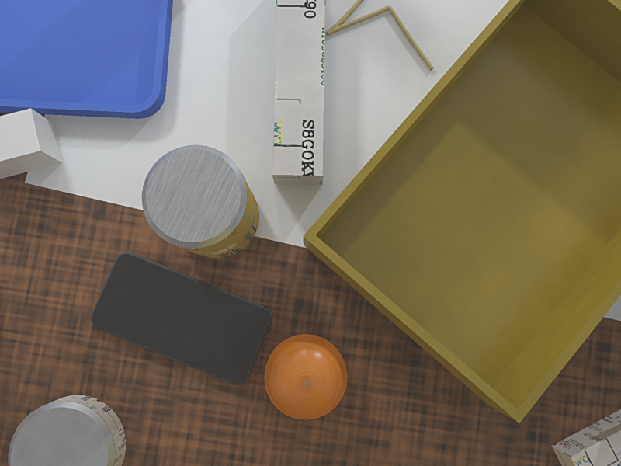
measured depth of the phone seen at x=182, y=318 (millimetres): 469
farther one between the can seen at x=200, y=202 and point x=442, y=332: point x=442, y=332
point x=563, y=442 observed depth (millimetres): 463
